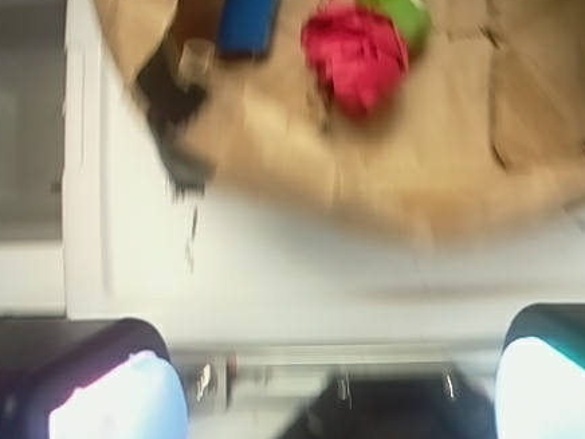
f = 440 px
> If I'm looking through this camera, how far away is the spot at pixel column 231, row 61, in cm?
The camera is 27.1 cm from the spot at pixel column 231, row 61.
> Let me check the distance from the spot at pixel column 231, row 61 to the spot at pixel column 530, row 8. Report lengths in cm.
The distance is about 18.8 cm.
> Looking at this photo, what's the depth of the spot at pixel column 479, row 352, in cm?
Looks like 26.2 cm.
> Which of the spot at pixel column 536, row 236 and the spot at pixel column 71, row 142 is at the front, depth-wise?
Should be the spot at pixel column 536, row 236.
